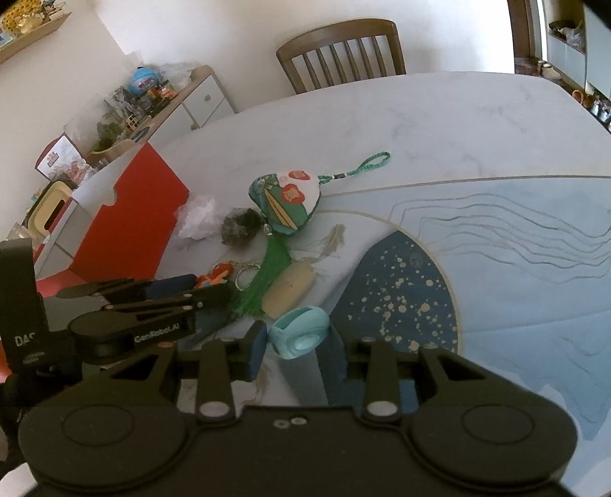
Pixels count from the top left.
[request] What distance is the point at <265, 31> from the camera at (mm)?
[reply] 834mm
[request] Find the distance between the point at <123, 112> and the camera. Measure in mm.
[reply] 844mm
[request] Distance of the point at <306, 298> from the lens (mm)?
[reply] 225mm
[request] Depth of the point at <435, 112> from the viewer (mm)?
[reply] 299mm
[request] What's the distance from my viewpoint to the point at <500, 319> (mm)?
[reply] 155mm
